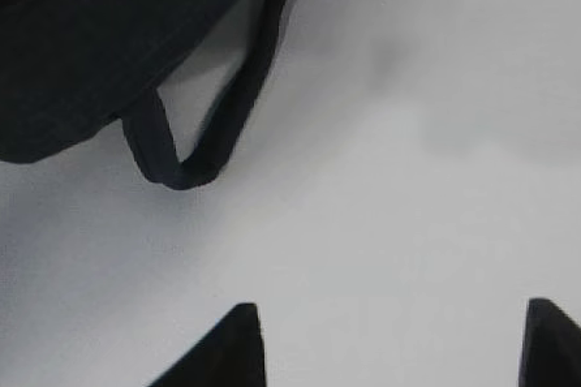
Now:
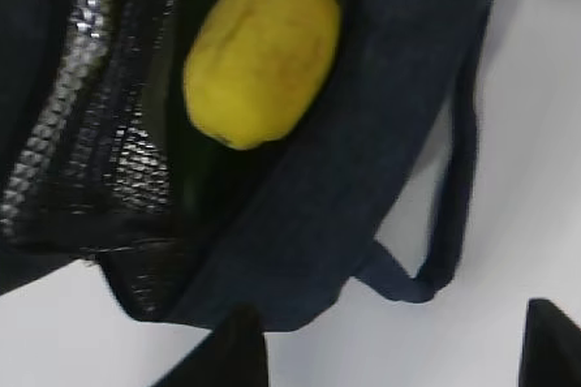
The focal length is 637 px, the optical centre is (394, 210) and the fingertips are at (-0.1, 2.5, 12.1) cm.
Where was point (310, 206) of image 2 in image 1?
[93, 25]
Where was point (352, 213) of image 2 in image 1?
[139, 43]
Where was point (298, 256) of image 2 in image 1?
[67, 73]
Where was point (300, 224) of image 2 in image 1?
[80, 36]
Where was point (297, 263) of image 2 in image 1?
[65, 75]
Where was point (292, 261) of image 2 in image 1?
[58, 76]
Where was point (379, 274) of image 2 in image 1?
[148, 133]
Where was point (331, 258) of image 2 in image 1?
[103, 83]
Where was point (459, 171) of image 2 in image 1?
[249, 77]
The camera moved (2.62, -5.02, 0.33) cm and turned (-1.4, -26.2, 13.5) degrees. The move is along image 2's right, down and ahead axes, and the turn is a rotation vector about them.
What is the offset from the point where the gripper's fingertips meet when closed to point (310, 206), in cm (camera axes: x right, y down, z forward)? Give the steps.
Same point in image 1: (93, 25)
Lens distortion: small
Corrected for the turn = (93, 25) rotated by (1.4, 26.2, -13.5) degrees = (369, 64)
Shift in y = 64 - 206 = -142 px
Pixels from centre = 64 - 210 = -146 px
Depth = (focal length × move down - pixels from centre × move ahead) / shift = (637 × (-5.02) - (-146) × 0.33) / (-142) = (-3197.74 - (-48.18)) / (-142) = -3149.56 / (-142) = 22.2 cm
Right of the camera = (x - centre x) × depth / focal length = (310 - 394) × 22.2 / 637 = -2.9 cm
Down from the camera = (y - centre y) × depth / focal length = (206 - 210) × 22.2 / 637 = -0.1 cm
From the fingertips = (right, down, depth) - fingertips = (-2.9, -0.1, 22.2) - (-0.1, 2.5, 12.1) = (-2.8, -2.6, 10.1) cm
Would the fingertips close on that exact spot? no
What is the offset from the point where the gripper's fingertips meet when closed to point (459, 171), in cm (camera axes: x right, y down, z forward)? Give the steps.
Same point in image 1: (249, 77)
Lens distortion: small
Corrected for the turn = (249, 77) rotated by (1.4, 26.2, -13.5) degrees = (513, 65)
Shift in y = 65 - 171 = -106 px
Pixels from centre = 65 - 210 = -145 px
Depth = (focal length × move down - pixels from centre × move ahead) / shift = (637 × (-5.02) - (-145) × 0.33) / (-106) = (-3197.74 - (-47.85)) / (-106) = -3149.89 / (-106) = 29.7 cm
Right of the camera = (x - centre x) × depth / focal length = (459 - 394) × 29.7 / 637 = 3.0 cm
Down from the camera = (y - centre y) × depth / focal length = (171 - 210) × 29.7 / 637 = -1.8 cm
From the fingertips = (right, down, depth) - fingertips = (3.0, -1.8, 29.7) - (-0.1, 2.5, 12.1) = (3.1, -4.3, 17.6) cm
Would the fingertips close on that exact spot? no
